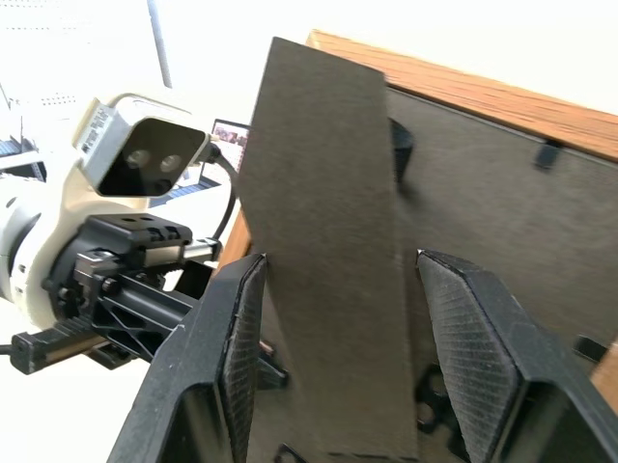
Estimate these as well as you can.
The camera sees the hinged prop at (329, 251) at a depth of 10.2 centimetres.
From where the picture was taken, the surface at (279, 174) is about 10.1 centimetres away.
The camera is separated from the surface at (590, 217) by 10.5 centimetres.
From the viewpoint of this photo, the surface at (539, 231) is 11.0 centimetres away.
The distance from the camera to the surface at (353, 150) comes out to 9.8 centimetres.
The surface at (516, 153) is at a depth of 11.2 centimetres.
